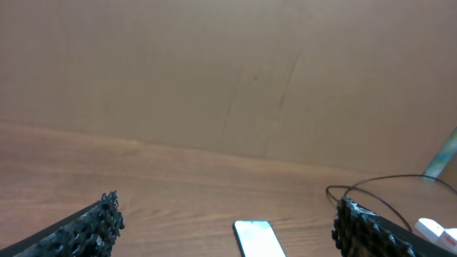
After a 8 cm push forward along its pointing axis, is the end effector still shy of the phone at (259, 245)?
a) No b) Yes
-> b
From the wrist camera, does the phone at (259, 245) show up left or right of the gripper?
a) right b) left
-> a
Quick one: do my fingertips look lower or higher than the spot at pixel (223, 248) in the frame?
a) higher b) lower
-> a
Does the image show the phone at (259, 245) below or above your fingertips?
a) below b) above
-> a
